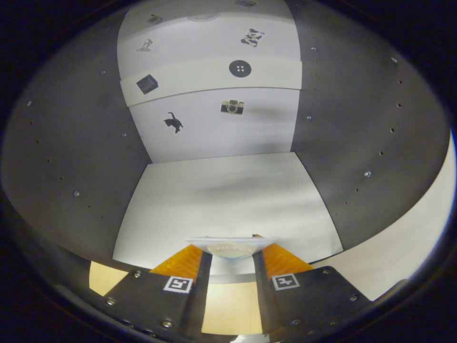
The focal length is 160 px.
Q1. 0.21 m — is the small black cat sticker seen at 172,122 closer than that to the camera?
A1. nope

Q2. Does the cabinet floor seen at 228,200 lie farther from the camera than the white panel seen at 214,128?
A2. nope

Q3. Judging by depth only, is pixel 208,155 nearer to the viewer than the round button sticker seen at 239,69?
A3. nope

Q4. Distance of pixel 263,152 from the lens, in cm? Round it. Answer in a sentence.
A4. Pixel 263,152 lies at roughly 36 cm from the camera.

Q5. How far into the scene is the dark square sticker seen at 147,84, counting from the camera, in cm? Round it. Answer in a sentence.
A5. Relative to the camera, the dark square sticker seen at 147,84 sits at a depth of 23 cm.

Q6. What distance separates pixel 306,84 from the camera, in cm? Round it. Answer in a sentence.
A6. The z-distance from the camera to pixel 306,84 is 22 cm.

